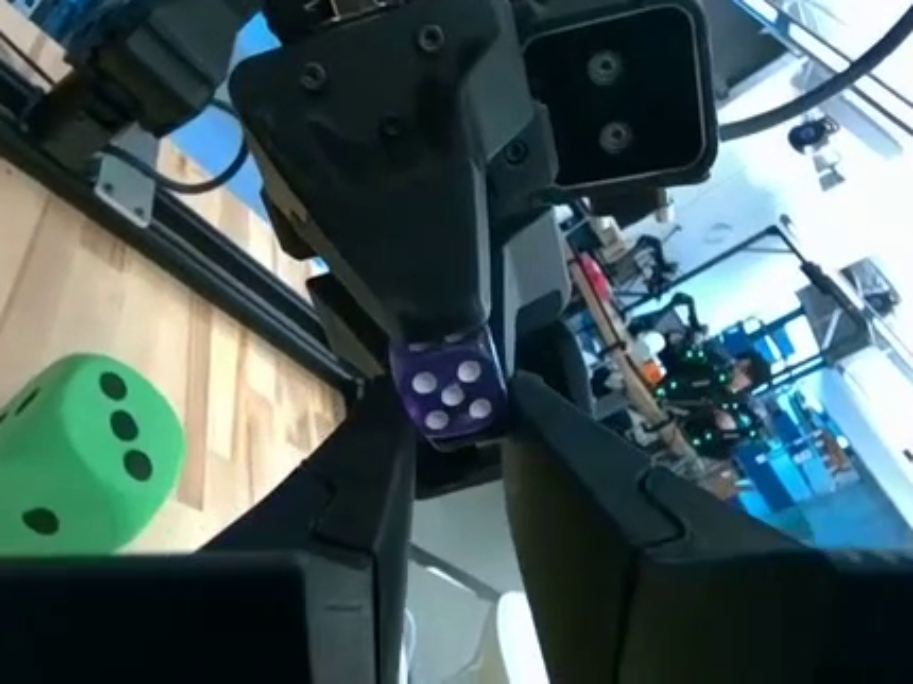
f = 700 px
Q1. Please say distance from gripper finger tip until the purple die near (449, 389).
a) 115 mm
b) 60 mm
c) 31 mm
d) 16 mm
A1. d)

